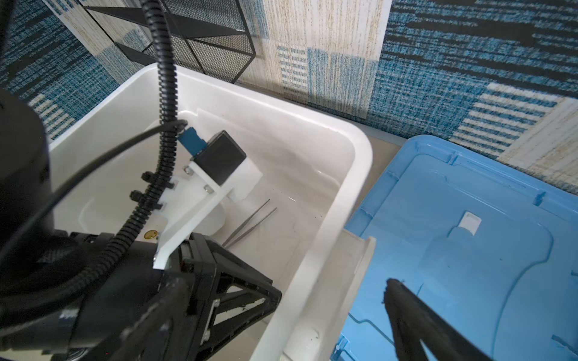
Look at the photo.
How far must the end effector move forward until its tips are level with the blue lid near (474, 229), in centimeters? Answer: 14.6 cm.
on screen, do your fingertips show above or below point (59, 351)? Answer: Above.
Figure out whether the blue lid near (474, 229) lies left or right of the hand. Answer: Right.
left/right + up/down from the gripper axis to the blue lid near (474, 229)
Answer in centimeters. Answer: 25.2 cm right and 9.0 cm down.
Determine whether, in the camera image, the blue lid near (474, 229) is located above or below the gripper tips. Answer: Above.
